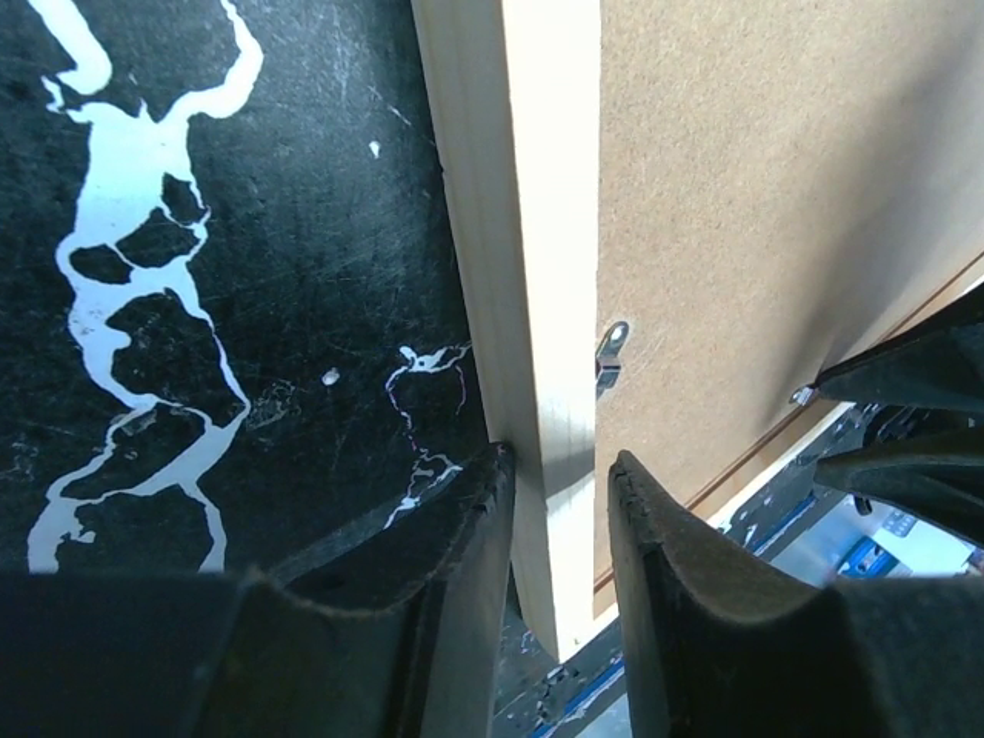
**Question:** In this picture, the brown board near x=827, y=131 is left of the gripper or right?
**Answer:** Looks like right.

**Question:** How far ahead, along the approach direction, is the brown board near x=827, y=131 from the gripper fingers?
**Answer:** 7.0 cm.

